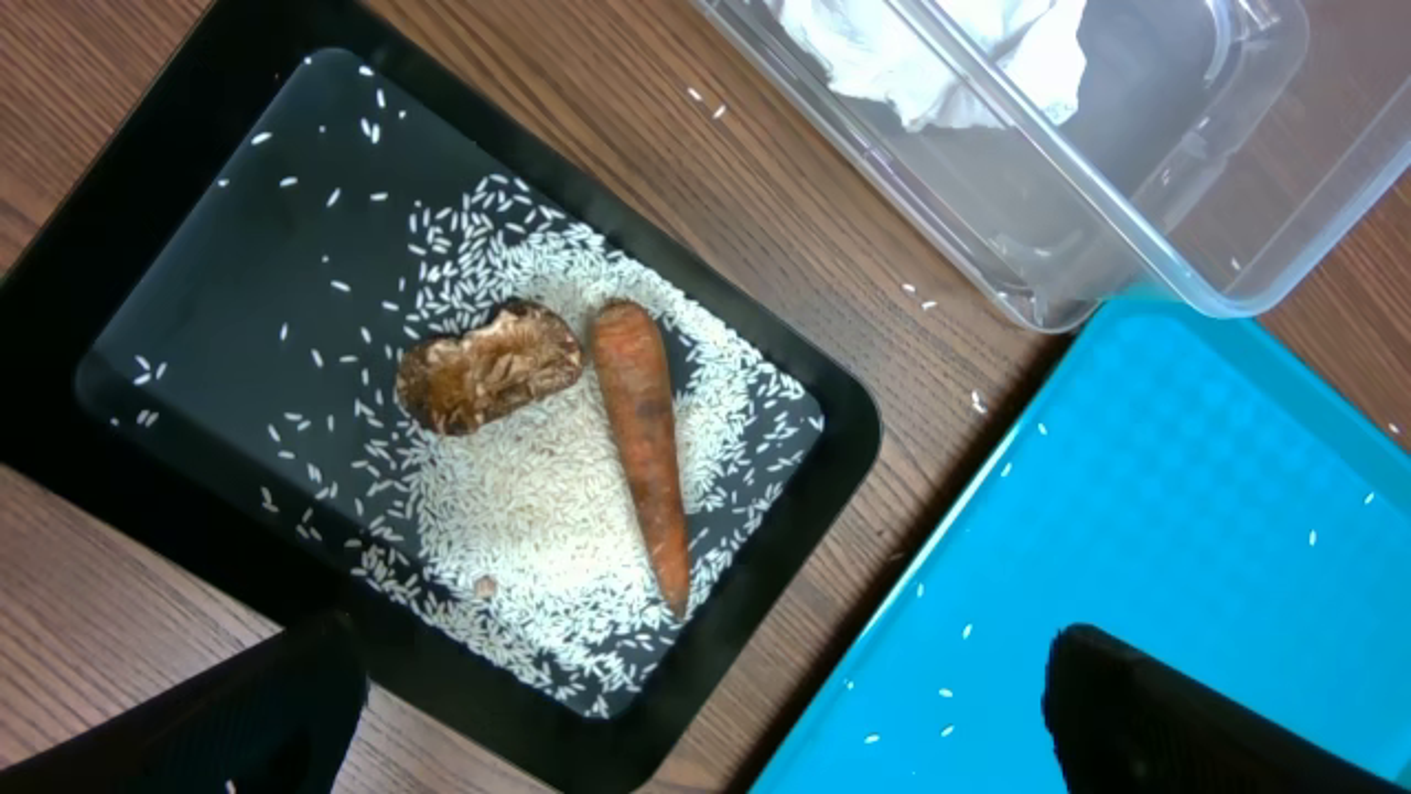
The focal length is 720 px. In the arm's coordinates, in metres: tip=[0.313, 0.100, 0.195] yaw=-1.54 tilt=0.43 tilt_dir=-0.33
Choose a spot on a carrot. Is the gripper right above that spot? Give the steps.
Carrot: pixel (640, 451)
Spot straight below the gripper: (629, 463)
Gap right in the image ≈ 0.003 m
Gap up in the image ≈ 0.006 m
Image right, in the arm's axes = (cos(yaw), sin(yaw)) = (cos(-1.54), sin(-1.54)) = (0.031, -1.000)
Image up, in the arm's axes = (-sin(yaw), cos(yaw)) = (1.000, 0.031)
Move = gap right × image right + gap up × image up = 0.003 × (0.031, -1.000) + 0.006 × (1.000, 0.031) = (0.006, -0.003) m
Target = tip + move = (0.313, 0.100) + (0.006, -0.003) = (0.319, 0.097) m
Length of the move = √(0.006² + (-0.003)²) = 0.007 m
Lined up (within 0.02 m)? 0.007 < 0.02, so yes
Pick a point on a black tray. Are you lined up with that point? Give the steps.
Black tray: pixel (243, 287)
Spot straight below the gripper: (629, 463)
Gap right in the image ≈ -0.143 m
Gap up in the image ≈ 0.064 m
Image right, in the arm's axes = (cos(yaw), sin(yaw)) = (cos(-1.54), sin(-1.54)) = (0.031, -1.000)
Image up, in the arm's axes = (-sin(yaw), cos(yaw)) = (1.000, 0.031)
Move = gap right × image right + gap up × image up = -0.143 × (0.031, -1.000) + 0.064 × (1.000, 0.031) = (0.060, 0.145) m
Target = tip + move = (0.313, 0.100) + (0.060, 0.145) = (0.373, 0.245) m
Length of the move = √(0.060² + 0.145²) = 0.157 m
Lined up (within 0.02 m)? 0.157 ≥ 0.02, so no
